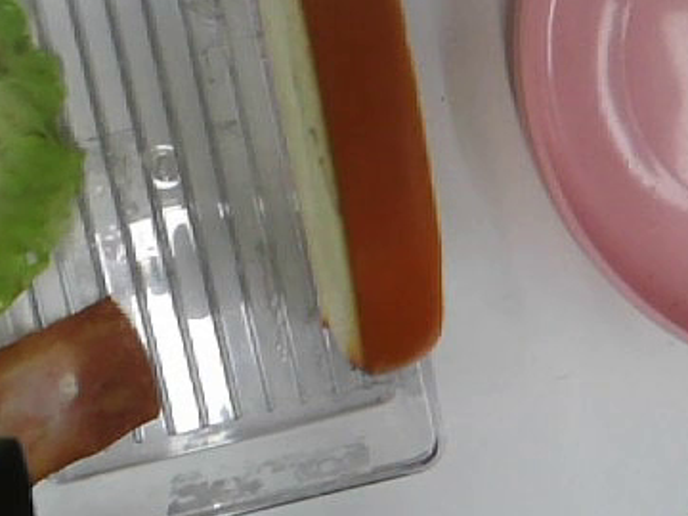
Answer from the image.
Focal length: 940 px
Prompt: camera distance: the surface at x=123, y=90 less than the bread seen at x=356, y=157? Write 1 for yes and 0 for no.
Response: 0

Prompt: What's the distance between the bread seen at x=356, y=157 and the surface at x=123, y=90?
Response: A straight line from the bread seen at x=356, y=157 to the surface at x=123, y=90 would be 15 cm long.

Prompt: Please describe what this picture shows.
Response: A long piece of bread, a green lettuce-like leaf and a reddish-brown slice resembling bacon are on or above a clear ridged tray, beside a pink dish on a white surface.

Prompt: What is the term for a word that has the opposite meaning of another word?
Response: A word with the opposite meaning of another is called an antonym.

Prompt: I want to know how far the surface at x=572, y=165 is from the camera.
Response: Along the camera's viewing axis, the surface at x=572, y=165 is 31 cm out.

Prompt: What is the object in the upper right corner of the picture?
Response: A pink dish

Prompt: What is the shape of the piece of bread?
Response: Long with a rounded end

Prompt: Work out which of the surface at x=327, y=75 and the surface at x=337, y=450 is closer to the camera.
Response: In this photo, of the surface at x=327, y=75 and the surface at x=337, y=450, the one closer to the camera is the surface at x=327, y=75.

